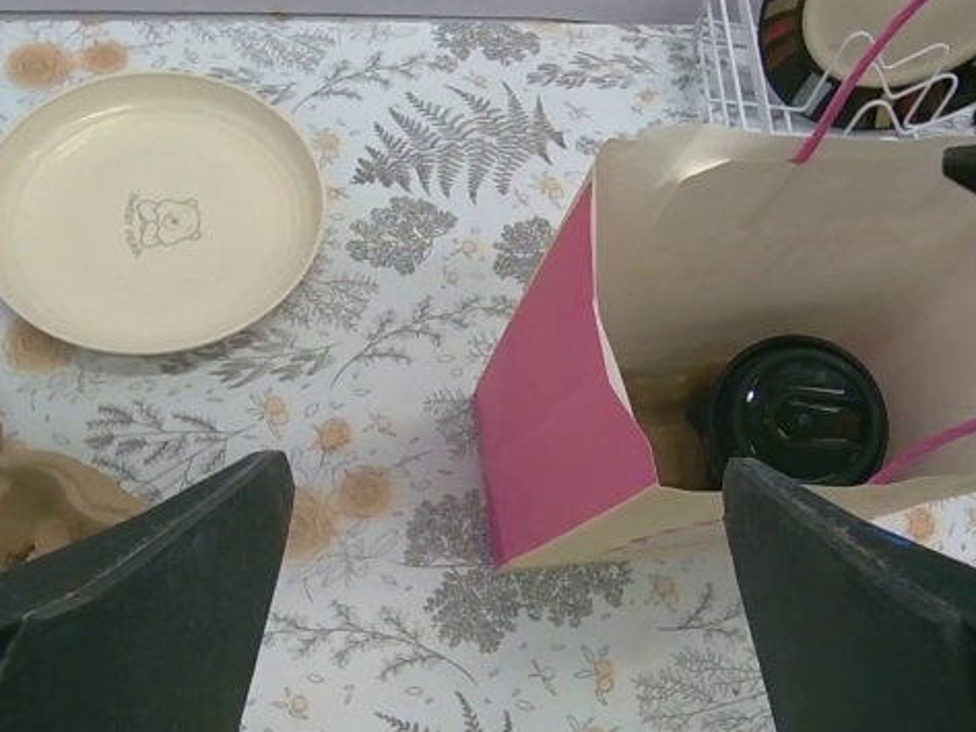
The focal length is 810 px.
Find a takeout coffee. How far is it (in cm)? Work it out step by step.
Location: (797, 411)
Edge pixels: (711, 409), (886, 412)
Size in pixels = √((886 − 711)² + (412 − 409)²) = 175 px
True size ≈ 8.2 cm
Depth = focal length × true size / size in pixels = 810 × 8.2 / 175 = 38.0 cm
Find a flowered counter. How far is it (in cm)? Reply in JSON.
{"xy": [446, 702], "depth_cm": 42.6}
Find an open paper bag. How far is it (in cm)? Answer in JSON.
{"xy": [570, 405], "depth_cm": 28.6}
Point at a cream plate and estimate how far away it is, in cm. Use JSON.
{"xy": [149, 207], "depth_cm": 49.8}
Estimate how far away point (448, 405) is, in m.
0.491
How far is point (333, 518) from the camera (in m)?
0.452
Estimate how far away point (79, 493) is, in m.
0.369
